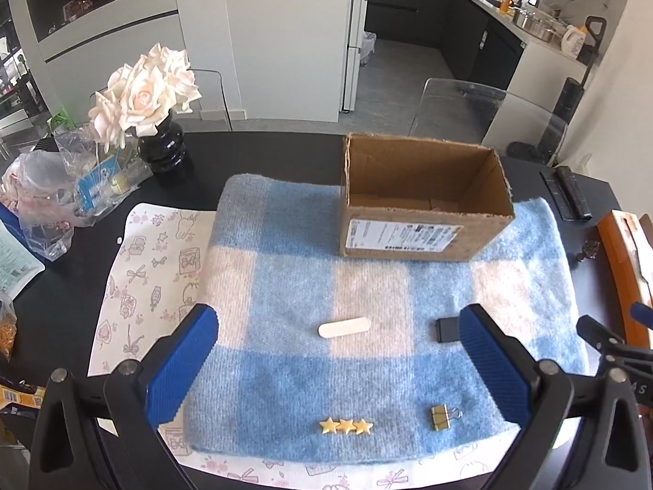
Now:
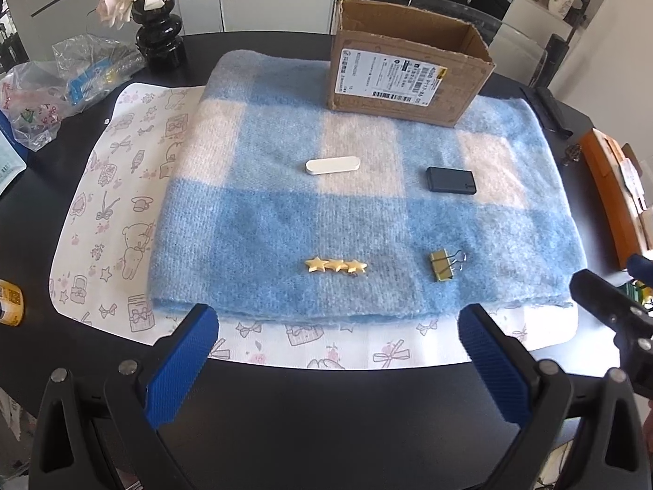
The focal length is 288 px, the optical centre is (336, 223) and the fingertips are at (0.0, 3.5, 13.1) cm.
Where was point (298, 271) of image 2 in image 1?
[313, 431]
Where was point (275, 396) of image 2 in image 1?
out of view
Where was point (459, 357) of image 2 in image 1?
[453, 477]
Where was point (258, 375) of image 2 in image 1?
out of view
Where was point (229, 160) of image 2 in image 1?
[245, 321]
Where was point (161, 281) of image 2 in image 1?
[196, 433]
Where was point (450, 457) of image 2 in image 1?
out of view
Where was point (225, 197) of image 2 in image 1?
[244, 360]
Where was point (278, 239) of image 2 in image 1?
[295, 403]
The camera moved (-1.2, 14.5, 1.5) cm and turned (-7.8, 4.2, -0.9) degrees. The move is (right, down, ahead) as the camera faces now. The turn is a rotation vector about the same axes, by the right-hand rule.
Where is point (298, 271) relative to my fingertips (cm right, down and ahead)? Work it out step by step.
Same point in image 1: (313, 431)
Lens distortion: too large to triangulate
Depth ≈ 26.8 cm
Right of the camera = (x − centre x) × depth ÷ focal length = (298 − 336) × 26.8 ÷ 288 = -3.5 cm
Down from the camera = (y − centre y) × depth ÷ focal length = (271 − 223) × 26.8 ÷ 288 = 4.5 cm
From the fingertips = (right, down, depth) − fingertips = (-3.5, 4.5, 26.8) − (0.0, 3.5, 13.1) = (-3.5, 1.0, 13.7) cm
If I closed now, would that point be between the fingertips? no
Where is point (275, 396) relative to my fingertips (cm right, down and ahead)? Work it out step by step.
Same point in image 1: out of view, so can't triangulate
Depth ≈ 23.4 cm
Right of the camera ≈ -5.9 cm
Down from the camera ≈ 16.5 cm
From the fingertips = (right, down, depth) − fingertips = (-5.9, 16.5, 23.4) − (0.0, 3.5, 13.1) = (-5.9, 13.0, 10.3) cm
If I closed now, would that point be between the fingertips? no
